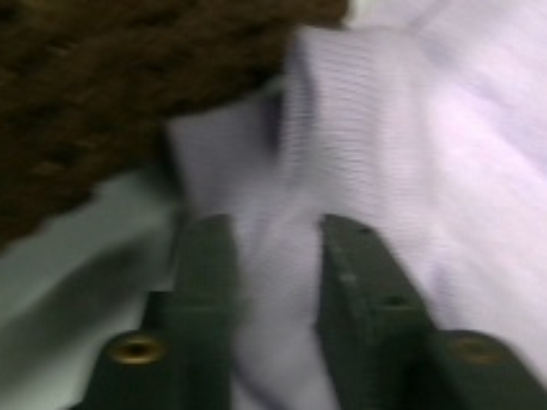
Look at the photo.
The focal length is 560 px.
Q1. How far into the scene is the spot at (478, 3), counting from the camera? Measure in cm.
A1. 14.3 centimetres.

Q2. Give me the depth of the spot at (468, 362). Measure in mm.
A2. 67 millimetres.

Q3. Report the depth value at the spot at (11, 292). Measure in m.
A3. 0.116 metres.

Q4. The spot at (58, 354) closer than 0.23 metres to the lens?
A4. Yep.

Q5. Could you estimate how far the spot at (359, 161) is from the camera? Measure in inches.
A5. 4.1 inches.

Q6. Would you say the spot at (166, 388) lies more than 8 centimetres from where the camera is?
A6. Nope.

